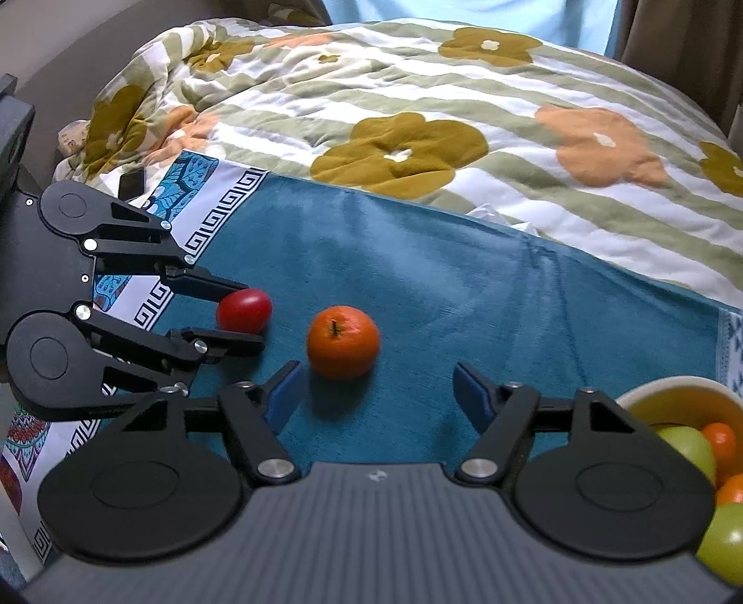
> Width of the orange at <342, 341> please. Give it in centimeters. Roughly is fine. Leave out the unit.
4
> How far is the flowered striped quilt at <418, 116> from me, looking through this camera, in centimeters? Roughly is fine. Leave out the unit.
61
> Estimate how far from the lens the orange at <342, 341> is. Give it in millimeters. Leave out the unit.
169
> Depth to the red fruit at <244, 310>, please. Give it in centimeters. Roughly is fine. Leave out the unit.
19
